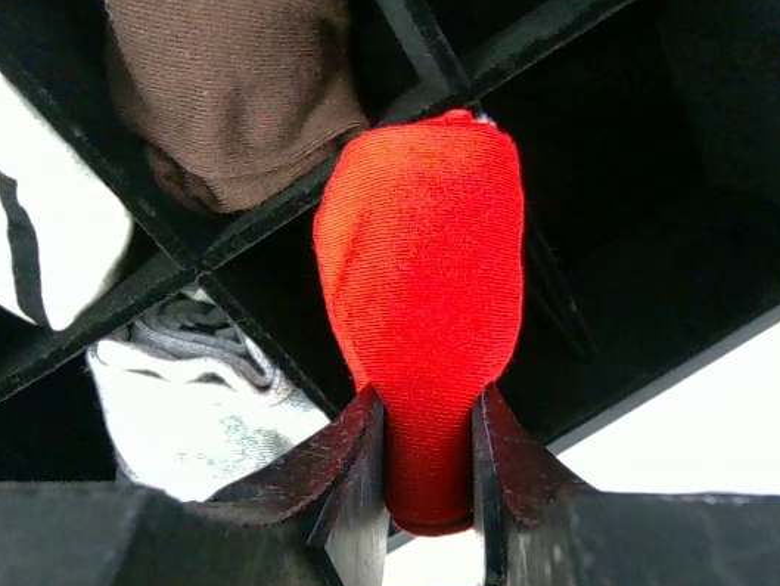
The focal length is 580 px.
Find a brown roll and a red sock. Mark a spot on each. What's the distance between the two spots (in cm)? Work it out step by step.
Brown roll: at (229, 74), depth ≈ 13.1 cm
Red sock: at (420, 259), depth ≈ 11.4 cm
Gap in the image plane ≈ 6.3 cm
Depth gap = 13.1 - 11.4 = 1.7 cm
Distance = √(gap in the image plane² + depth gap²) = √(6.3² + 1.7²) = 6.5 cm
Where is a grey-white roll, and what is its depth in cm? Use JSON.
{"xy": [192, 391], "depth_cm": 15.0}
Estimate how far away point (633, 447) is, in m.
0.265
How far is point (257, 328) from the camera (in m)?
0.148
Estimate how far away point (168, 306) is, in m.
0.161
